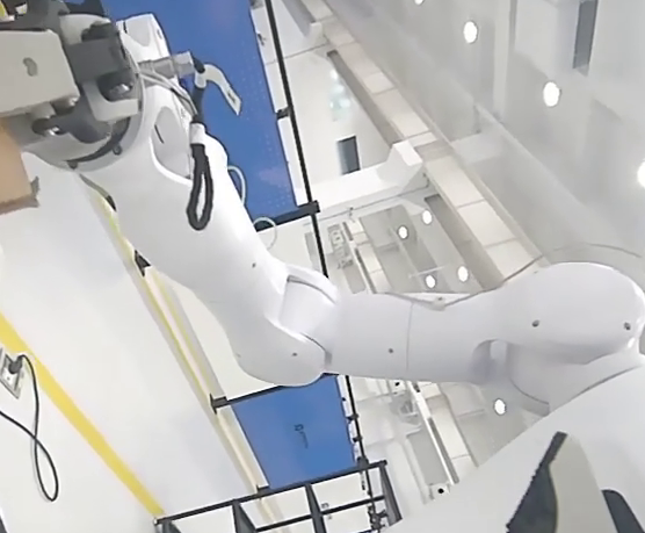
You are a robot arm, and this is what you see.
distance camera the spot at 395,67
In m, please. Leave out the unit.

6.892

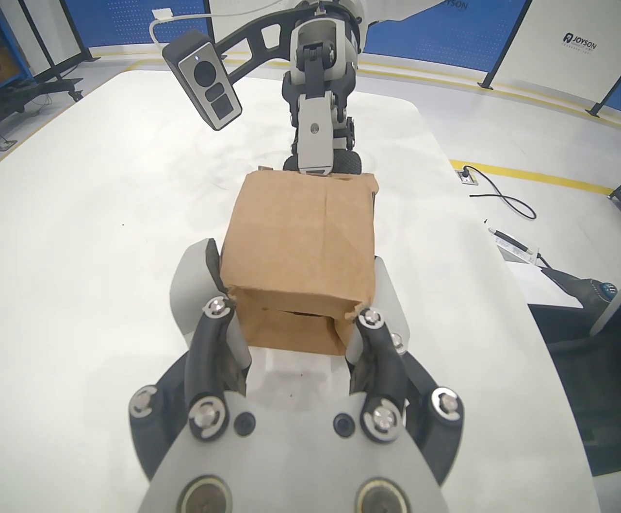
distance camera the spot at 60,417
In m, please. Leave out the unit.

0.123

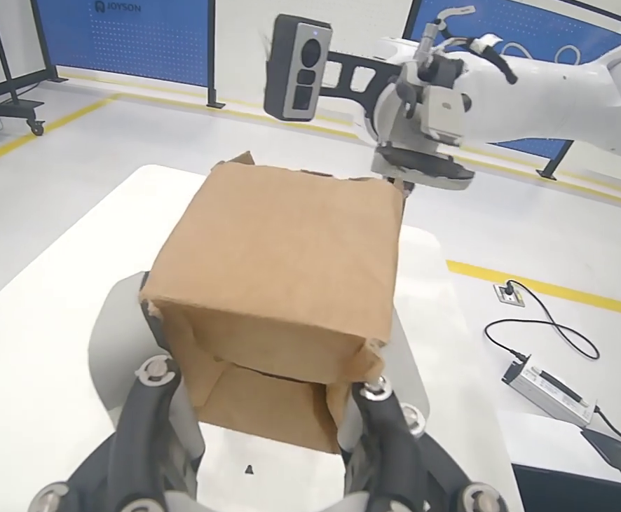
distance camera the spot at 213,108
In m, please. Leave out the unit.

2.953

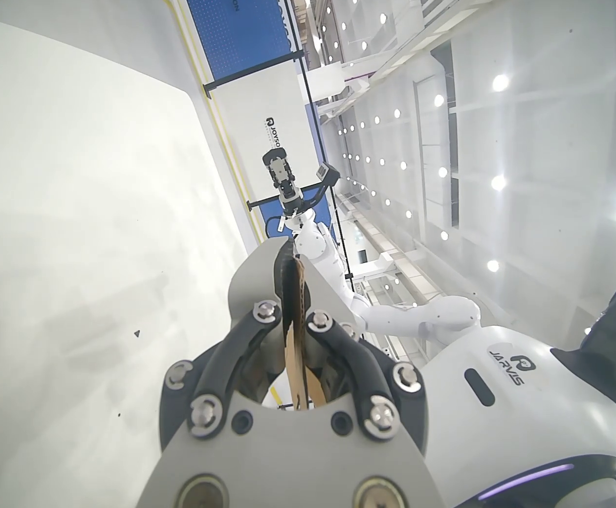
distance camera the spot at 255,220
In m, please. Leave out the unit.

3.342

